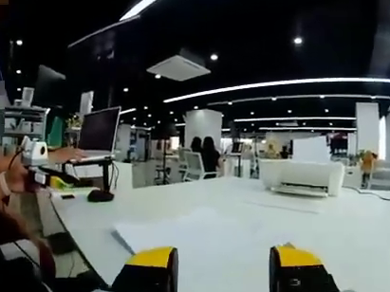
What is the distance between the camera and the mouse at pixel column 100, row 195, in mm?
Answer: The depth is 640mm.
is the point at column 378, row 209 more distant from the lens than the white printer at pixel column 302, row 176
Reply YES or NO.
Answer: NO
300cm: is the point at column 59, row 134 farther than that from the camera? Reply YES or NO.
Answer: NO
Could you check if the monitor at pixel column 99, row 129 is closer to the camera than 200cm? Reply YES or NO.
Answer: YES
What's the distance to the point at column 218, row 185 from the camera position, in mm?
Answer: It's about 1073mm away.
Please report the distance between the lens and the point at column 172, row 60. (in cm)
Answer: Close to 329.4cm.
